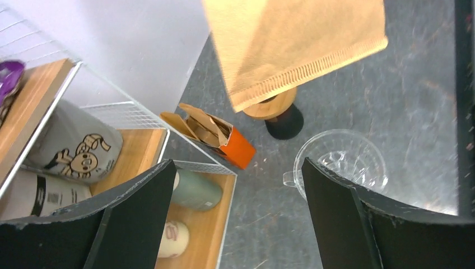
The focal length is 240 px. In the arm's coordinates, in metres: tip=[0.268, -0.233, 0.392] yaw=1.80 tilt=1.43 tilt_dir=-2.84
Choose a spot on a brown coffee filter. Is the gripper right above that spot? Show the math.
Brown coffee filter: at (287, 40)
Where the gripper would land: (332, 238)
Offset right in the image ≈ 0.049 m (measured in the arm's xy plane; from this camera angle, the point appears left of the landing spot)
Offset up in the image ≈ 0.042 m
Image right, in the arm's axes = (cos(yaw), sin(yaw)) = (cos(1.80), sin(1.80)) = (-0.227, 0.974)
Image up, in the arm's axes = (-sin(yaw), cos(yaw)) = (-0.974, -0.227)
Move = offset right * image right + offset up * image up = 0.049 * (-0.227, 0.974) + 0.042 * (-0.974, -0.227) = (-0.052, 0.038) m
Goal = tip + move = (0.268, -0.233) + (-0.052, 0.038) = (0.216, -0.195) m
Length of the move = sqrt((-0.052)^2 + 0.038^2) = 0.064 m
Lined up (within 0.02 m)? 0.064 >= 0.02, so no
